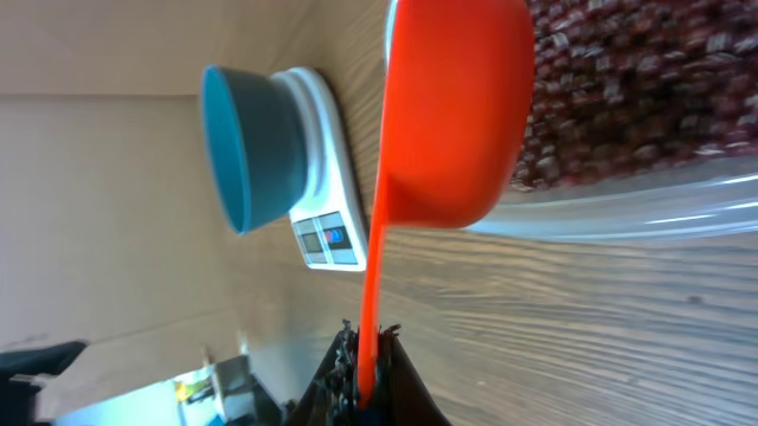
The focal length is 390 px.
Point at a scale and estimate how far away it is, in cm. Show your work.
Pixel: (325, 214)
Opposite edges: (292, 69), (338, 270)
Size in the image = sqrt((338 - 292)^2 + (270 - 69)^2) = 206 px
Actual size: about 21.2 cm
Depth = focal length * actual size / size in the image = 390 * 21.2 / 206 = 40.1 cm
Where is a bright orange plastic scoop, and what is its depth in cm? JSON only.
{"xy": [462, 59], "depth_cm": 8.8}
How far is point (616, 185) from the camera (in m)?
0.14
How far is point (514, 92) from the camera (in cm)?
9.2
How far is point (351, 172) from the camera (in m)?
0.37
